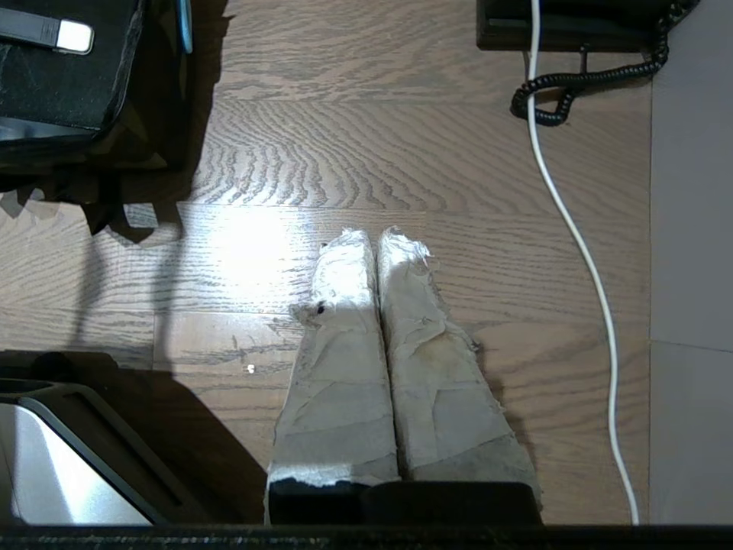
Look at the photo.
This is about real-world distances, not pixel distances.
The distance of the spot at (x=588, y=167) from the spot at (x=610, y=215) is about 6.5 cm.
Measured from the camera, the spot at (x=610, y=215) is 62.0 cm away.
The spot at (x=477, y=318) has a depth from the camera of 60.9 cm.
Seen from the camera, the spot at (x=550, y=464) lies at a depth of 61.0 cm.
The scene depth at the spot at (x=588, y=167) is 62.3 cm.
